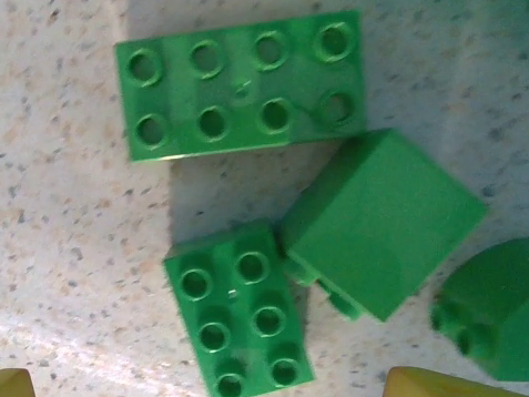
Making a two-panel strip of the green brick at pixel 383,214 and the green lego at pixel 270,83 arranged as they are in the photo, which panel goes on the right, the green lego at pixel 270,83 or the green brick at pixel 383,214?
The green brick.
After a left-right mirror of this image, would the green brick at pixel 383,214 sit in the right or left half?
Left.
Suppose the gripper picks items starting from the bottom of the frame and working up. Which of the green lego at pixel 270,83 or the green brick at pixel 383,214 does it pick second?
The green lego.
